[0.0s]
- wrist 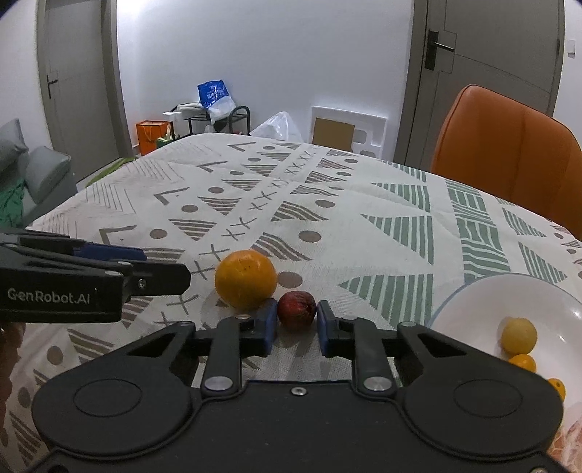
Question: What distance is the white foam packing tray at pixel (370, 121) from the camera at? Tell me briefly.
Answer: Roughly 56.7 in.

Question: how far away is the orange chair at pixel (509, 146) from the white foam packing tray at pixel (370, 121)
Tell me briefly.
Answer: About 42.9 in.

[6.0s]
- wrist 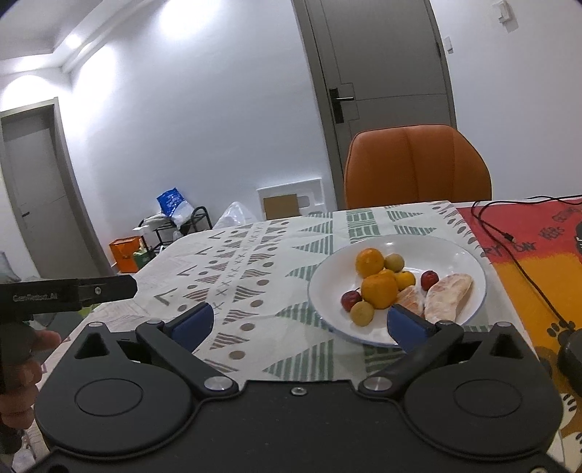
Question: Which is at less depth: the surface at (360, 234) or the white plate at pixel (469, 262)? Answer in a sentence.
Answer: The white plate at pixel (469, 262) sits closer.

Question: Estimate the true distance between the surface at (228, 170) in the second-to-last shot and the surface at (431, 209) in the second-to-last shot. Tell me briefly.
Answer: Around 10.1 in.

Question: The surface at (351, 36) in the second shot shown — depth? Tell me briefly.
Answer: Roughly 53.4 in from the viewpoint.

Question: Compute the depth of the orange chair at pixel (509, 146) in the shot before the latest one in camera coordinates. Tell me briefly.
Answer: Close to 18.2 in.

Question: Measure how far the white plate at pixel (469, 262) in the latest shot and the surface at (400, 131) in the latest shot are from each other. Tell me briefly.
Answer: 26.1 in

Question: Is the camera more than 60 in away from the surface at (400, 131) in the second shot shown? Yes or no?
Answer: No.

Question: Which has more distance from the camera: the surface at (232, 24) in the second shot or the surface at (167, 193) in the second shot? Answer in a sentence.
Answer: I think the surface at (167, 193) in the second shot.

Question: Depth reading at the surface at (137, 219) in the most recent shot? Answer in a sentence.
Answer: The camera is 88.9 in from the surface at (137, 219) in the most recent shot.

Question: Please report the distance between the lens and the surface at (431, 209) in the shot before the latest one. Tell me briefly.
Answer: About 10.8 in.

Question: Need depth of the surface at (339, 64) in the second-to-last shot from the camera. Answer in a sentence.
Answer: I'd say 52.3 in.

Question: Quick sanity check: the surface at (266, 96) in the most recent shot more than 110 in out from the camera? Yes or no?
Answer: No.

